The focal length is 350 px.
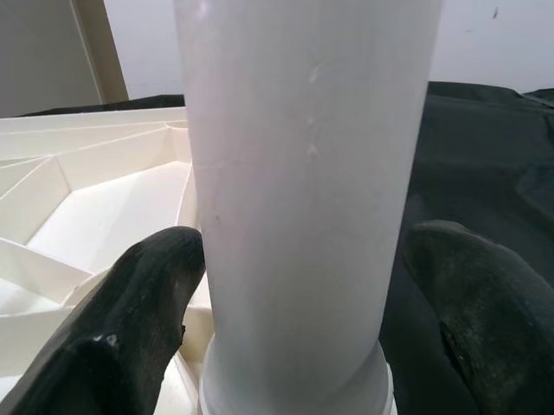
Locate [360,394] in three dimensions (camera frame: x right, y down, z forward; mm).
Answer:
(19, 43, 78)

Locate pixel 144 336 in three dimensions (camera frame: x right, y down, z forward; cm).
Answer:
(-2.3, 2.4, 6.3)

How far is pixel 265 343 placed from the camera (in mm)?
67

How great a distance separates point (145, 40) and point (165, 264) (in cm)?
44.5

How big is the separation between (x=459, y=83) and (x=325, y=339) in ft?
1.531

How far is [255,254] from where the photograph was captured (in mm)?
60

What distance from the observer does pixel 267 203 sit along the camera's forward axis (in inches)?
2.19

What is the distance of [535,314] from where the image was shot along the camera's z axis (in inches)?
2.34

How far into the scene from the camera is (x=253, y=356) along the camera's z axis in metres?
0.070

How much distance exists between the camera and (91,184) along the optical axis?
10.73 inches

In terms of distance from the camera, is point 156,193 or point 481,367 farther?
point 156,193

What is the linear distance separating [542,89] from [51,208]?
0.548 meters

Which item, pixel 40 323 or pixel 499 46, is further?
pixel 499 46

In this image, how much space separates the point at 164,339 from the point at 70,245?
0.166 m

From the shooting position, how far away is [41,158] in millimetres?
259

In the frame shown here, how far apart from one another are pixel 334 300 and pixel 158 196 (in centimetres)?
21.5

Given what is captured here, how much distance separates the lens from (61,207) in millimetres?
247

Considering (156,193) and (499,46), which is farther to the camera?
(499,46)

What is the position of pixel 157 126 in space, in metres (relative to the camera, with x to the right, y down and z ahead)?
(-0.102, -0.066, 0.304)

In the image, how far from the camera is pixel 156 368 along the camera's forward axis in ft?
0.215

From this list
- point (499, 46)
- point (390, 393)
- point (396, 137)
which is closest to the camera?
point (396, 137)

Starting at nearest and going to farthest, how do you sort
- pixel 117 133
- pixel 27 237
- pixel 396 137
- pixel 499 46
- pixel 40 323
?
pixel 396 137 → pixel 40 323 → pixel 27 237 → pixel 117 133 → pixel 499 46
